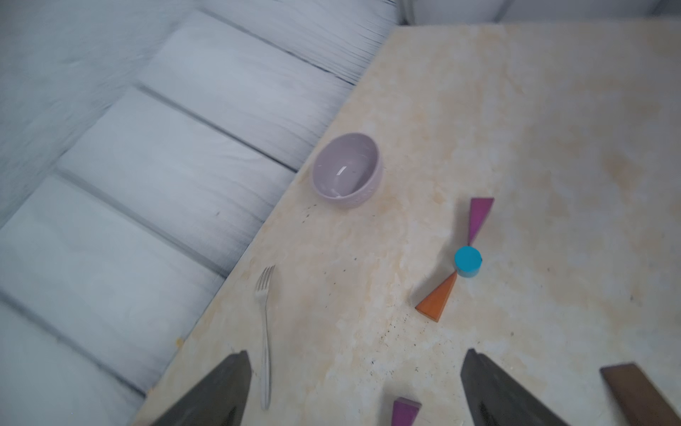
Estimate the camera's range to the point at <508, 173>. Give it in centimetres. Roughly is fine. 32 cm
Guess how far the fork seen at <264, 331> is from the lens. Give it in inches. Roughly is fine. 14 in
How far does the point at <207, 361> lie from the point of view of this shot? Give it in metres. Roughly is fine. 0.36 m
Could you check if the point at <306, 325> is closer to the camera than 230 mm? no
